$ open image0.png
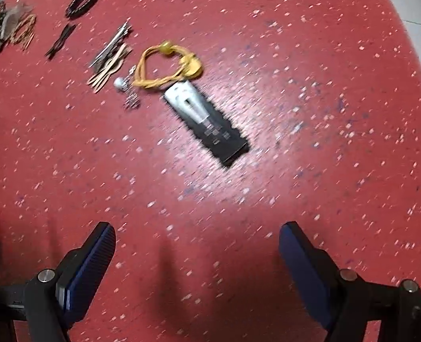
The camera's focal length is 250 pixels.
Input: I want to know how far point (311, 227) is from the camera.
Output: ~0.171 m.
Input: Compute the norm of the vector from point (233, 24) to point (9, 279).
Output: ~0.392 m.
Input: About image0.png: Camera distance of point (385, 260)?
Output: ~0.157 m.
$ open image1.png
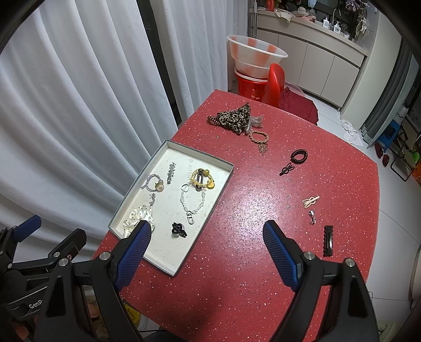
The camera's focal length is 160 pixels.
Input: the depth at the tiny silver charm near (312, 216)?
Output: ~0.337 m.
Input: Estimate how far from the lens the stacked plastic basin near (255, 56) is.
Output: ~0.792 m.
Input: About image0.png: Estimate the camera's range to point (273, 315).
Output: ~0.167 m.
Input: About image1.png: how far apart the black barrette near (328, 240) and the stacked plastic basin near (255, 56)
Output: ~1.071 m.
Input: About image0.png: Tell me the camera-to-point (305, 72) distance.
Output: ~0.184 m.
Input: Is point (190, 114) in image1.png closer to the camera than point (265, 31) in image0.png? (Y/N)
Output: N.
